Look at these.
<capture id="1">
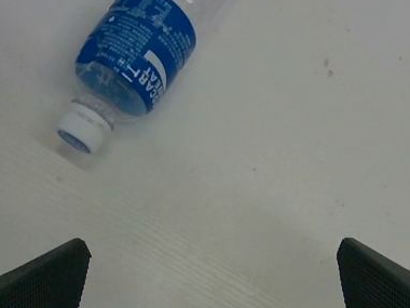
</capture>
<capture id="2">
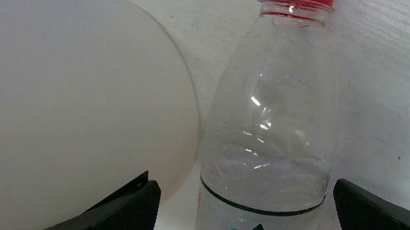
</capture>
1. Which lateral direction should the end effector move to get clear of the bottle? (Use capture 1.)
Right
